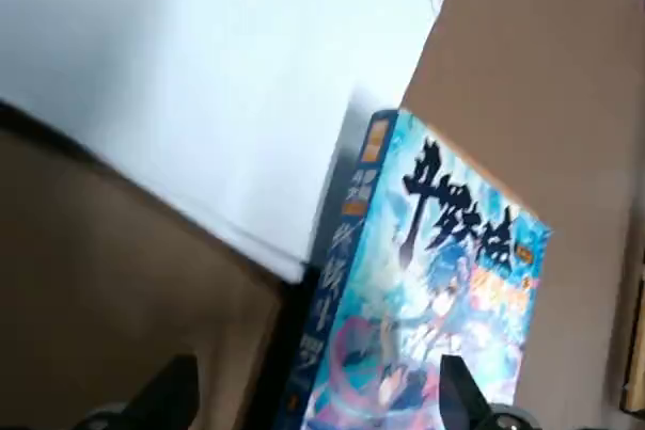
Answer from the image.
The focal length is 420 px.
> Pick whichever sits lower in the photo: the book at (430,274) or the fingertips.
the fingertips
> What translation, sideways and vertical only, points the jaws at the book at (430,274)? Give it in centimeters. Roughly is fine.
right: 5 centimeters, up: 3 centimeters
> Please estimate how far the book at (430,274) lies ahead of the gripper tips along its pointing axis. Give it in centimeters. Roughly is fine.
3 centimeters
